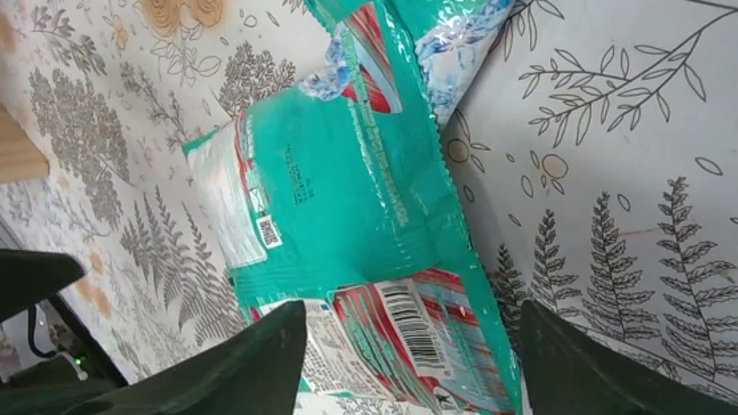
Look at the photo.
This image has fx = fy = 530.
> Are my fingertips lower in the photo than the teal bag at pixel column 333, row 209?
yes
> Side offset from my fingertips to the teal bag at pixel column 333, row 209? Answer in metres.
0.025m left
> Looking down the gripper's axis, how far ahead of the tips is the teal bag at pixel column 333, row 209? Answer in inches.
1.4in
